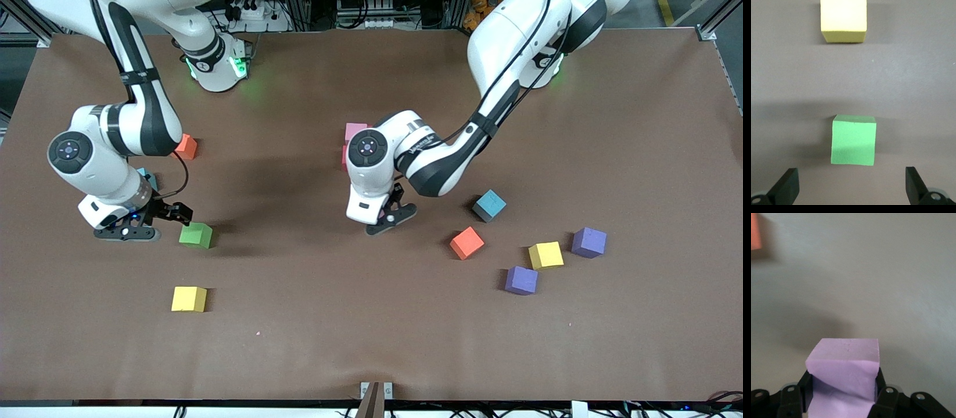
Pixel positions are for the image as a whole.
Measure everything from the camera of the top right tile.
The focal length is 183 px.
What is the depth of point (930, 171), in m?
0.314
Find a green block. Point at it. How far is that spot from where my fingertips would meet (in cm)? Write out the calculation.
Where the fingertips would meet: at (852, 169), depth ≈ 16.4 cm
Green block: at (854, 139), depth ≈ 25.4 cm
Ahead = object depth - fingertip depth = 25.4 - 16.4 = 9.0 cm
Right of the fingertips ≈ -0.3 cm
Down from the fingertips ≈ -0.9 cm
Straight-line distance = √(ahead² + right² + down²) = √(9.0² + (-0.3)² + (-0.9)²) = 9.0 cm
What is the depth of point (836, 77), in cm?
29.2
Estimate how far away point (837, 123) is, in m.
0.251
